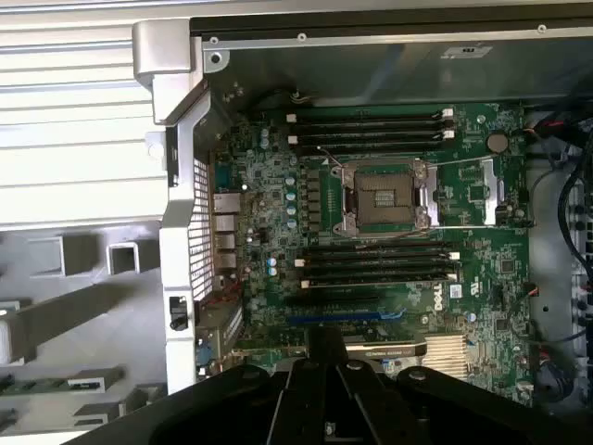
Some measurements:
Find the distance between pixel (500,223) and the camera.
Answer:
35.8 cm
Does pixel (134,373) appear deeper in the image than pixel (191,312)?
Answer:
Yes
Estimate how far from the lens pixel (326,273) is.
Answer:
35.5 cm
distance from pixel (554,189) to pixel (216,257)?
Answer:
34.9 cm
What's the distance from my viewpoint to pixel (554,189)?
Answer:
37.3 cm
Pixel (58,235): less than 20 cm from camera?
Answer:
No
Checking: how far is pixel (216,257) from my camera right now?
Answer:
33.2 cm
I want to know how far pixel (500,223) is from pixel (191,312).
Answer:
30.7 cm
